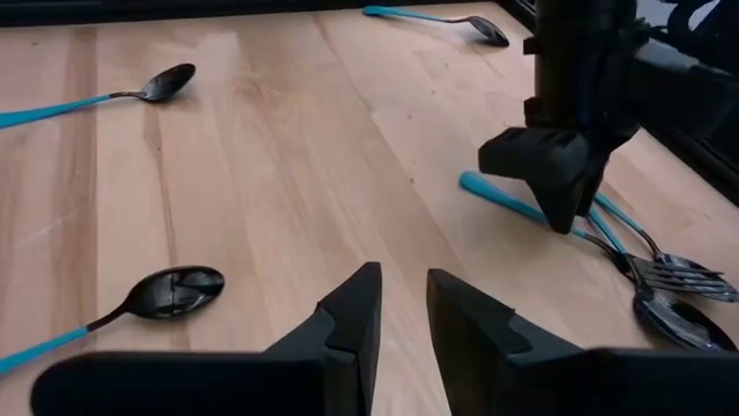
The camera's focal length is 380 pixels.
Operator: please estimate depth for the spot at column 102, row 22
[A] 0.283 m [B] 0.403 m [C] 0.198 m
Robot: [B] 0.403 m
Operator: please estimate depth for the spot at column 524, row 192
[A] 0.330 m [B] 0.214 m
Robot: [A] 0.330 m
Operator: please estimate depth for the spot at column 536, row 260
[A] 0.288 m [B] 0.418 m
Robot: [A] 0.288 m
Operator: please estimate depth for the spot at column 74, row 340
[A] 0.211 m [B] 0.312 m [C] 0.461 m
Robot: [A] 0.211 m
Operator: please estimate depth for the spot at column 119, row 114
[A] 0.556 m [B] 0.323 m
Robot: [B] 0.323 m
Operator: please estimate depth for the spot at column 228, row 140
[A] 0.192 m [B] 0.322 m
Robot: [B] 0.322 m
